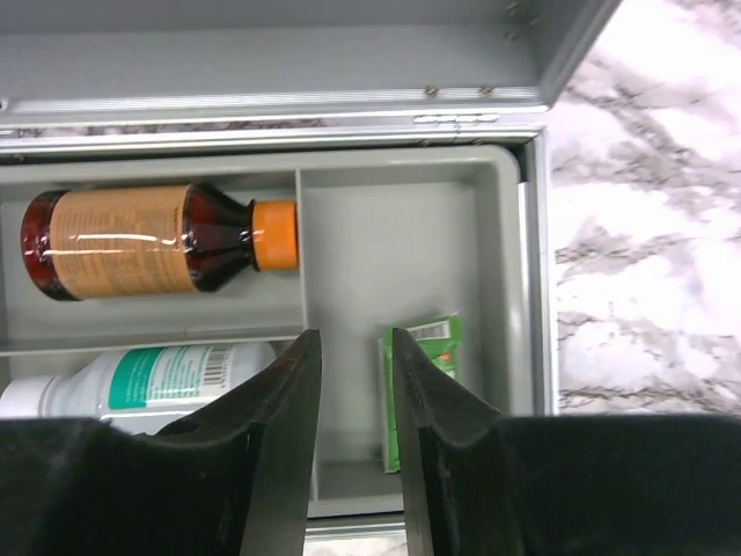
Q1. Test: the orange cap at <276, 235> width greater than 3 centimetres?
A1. No.

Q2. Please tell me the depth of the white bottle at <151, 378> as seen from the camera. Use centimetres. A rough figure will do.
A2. 17 centimetres.

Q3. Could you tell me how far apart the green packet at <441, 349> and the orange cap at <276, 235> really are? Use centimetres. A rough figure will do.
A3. roughly 8 centimetres

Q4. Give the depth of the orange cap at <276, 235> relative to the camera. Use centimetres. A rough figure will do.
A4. Roughly 17 centimetres from the viewpoint.

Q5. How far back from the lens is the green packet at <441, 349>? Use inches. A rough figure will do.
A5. Close to 8 inches.

